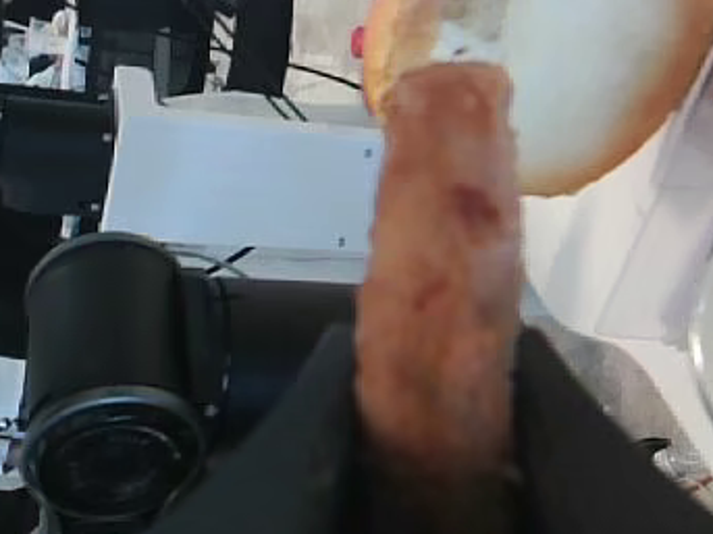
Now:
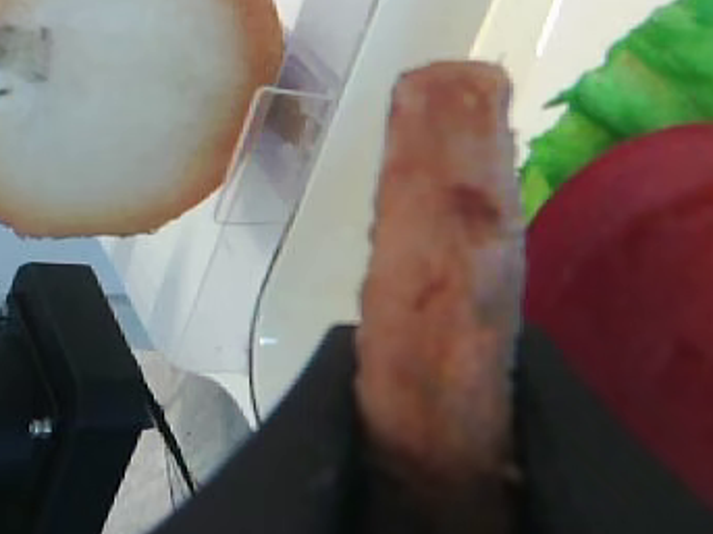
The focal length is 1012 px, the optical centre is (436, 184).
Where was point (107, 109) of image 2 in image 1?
[548, 67]
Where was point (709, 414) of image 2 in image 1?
out of view
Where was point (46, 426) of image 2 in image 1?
hidden
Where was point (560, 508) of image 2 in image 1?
on the gripper
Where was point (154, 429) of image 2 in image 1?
hidden
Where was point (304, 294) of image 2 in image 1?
out of view
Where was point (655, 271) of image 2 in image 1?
out of view
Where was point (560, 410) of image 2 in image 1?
on the gripper
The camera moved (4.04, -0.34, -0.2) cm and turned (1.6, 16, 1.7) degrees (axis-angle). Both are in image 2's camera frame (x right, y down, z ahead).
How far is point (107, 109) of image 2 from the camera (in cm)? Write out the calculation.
Match in image 1: (548, 67)
Lens distortion: small
With the camera's turn undone = (548, 67) rotated by (-1.6, -16, -1.7) degrees = (260, 96)
Shift in x = 260 - 107 = 153 px
Pixels from centre = 260 - 436 = -176 px
Depth = (focal length * move right - pixels from centre * move ahead) / shift = (1012 * 4.04 - (-176) * (-0.2)) / 153 = (4088.48 - 35.2) / 153 = 4053.28 / 153 = 26.5 cm
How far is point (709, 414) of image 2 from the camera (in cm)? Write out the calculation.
Match in image 1: out of view, so can't triangulate
Depth: about 14.0 cm
